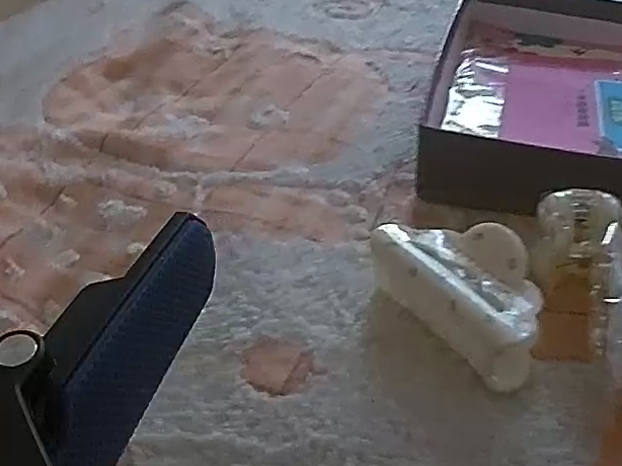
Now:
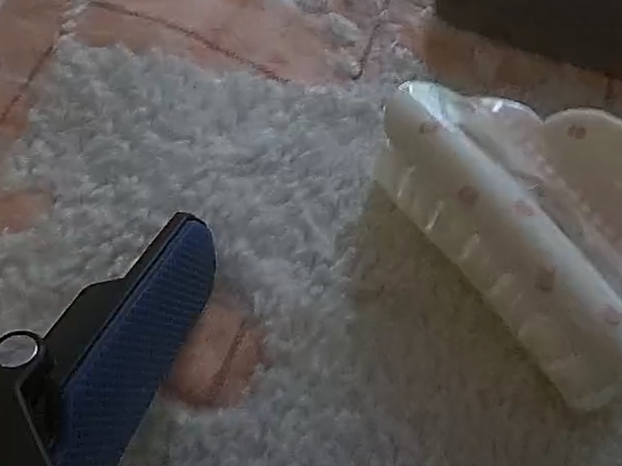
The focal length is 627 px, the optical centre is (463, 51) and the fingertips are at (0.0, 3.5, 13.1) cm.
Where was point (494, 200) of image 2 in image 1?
[425, 272]
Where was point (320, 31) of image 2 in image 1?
[344, 215]
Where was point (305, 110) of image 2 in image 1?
[335, 256]
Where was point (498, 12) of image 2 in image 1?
[458, 190]
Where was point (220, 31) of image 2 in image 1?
[282, 220]
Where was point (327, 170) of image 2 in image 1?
[349, 283]
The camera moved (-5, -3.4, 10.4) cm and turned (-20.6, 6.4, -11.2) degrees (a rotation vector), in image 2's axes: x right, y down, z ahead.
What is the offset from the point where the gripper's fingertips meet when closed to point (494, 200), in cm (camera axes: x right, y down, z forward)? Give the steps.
Match in image 1: (425, 272)
Lens distortion: too large to triangulate
Depth ≈ 11.6 cm
Right of the camera = (x − centre x) × depth ÷ focal length = (494 − 463) × 11.6 ÷ 627 = 0.6 cm
Down from the camera = (y − centre y) × depth ÷ focal length = (200 − 51) × 11.6 ÷ 627 = 2.8 cm
Offset = (right, down, depth) − fingertips = (0.6, 2.8, 11.6) − (0.0, 3.5, 13.1) = (0.6, -0.7, -1.5) cm
Is that point where the fingertips would close? maybe
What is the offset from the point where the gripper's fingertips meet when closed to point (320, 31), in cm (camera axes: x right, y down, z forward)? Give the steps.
Match in image 1: (344, 215)
Lens distortion: too large to triangulate
Depth ≈ 17.0 cm
Right of the camera = (x − centre x) × depth ÷ focal length = (320 − 463) × 17.0 ÷ 627 = -3.9 cm
Down from the camera = (y − centre y) × depth ÷ focal length = (31 − 51) × 17.0 ÷ 627 = -0.5 cm
Offset = (right, down, depth) − fingertips = (-3.9, -0.5, 17.0) − (0.0, 3.5, 13.1) = (-3.9, -4.0, 3.9) cm
Is that point where the fingertips would close? no
